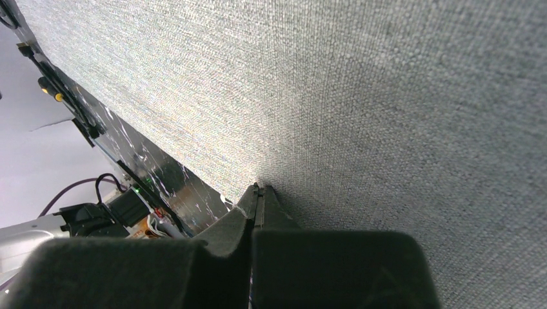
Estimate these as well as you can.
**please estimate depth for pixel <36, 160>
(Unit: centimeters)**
61.8 cm

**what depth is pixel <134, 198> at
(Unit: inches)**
20.3 in

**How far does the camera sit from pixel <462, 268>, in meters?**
0.085 m

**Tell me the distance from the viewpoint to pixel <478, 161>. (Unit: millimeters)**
63 mm

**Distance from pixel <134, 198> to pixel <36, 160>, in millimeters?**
299 mm

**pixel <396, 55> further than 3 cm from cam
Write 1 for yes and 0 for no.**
1

